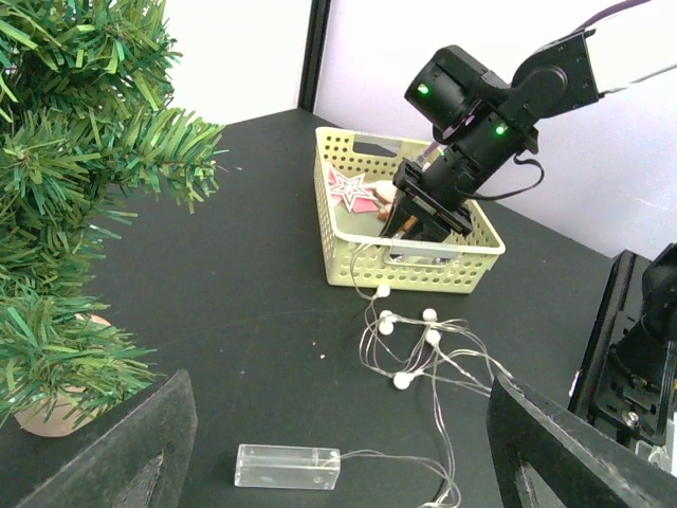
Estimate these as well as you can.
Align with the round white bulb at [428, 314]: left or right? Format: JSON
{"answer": "right"}
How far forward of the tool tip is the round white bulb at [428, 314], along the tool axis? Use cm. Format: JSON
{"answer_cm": 33.4}
